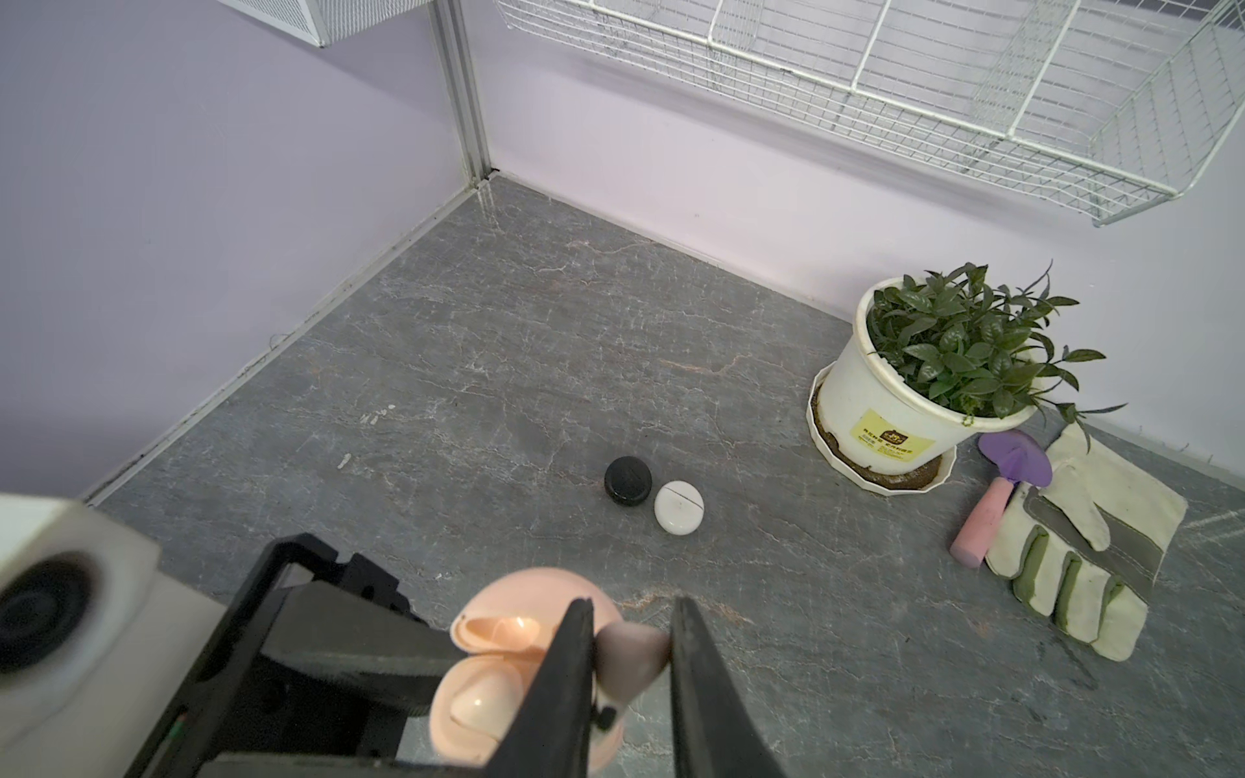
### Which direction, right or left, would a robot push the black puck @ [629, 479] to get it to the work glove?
right

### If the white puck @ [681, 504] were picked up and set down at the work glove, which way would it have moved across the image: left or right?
right

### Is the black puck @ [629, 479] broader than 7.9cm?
no

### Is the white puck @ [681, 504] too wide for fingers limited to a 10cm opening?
no

